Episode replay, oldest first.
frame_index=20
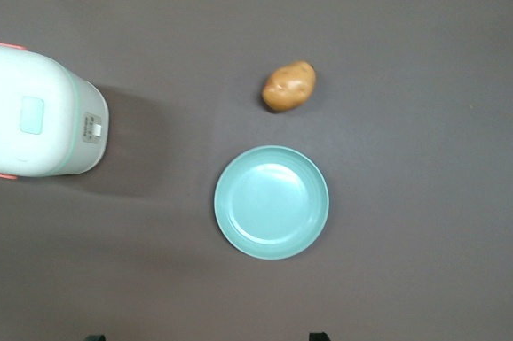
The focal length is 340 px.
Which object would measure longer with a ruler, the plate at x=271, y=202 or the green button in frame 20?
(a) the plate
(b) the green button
a
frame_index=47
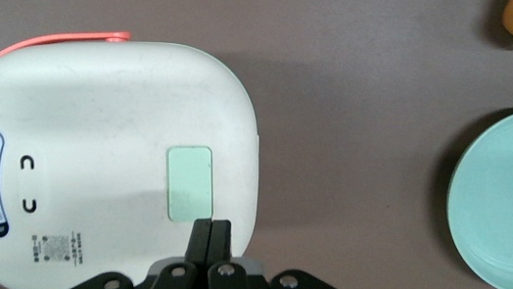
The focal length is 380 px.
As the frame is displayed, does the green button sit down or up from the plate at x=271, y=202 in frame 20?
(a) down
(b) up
b
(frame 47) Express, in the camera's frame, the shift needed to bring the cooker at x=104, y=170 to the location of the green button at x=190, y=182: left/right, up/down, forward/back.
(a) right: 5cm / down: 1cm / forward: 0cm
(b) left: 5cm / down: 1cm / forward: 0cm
a
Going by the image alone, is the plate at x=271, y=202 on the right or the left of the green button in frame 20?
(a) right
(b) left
a
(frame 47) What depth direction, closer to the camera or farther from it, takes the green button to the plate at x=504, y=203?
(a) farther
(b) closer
a
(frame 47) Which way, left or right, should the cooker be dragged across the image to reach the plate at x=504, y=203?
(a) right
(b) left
a
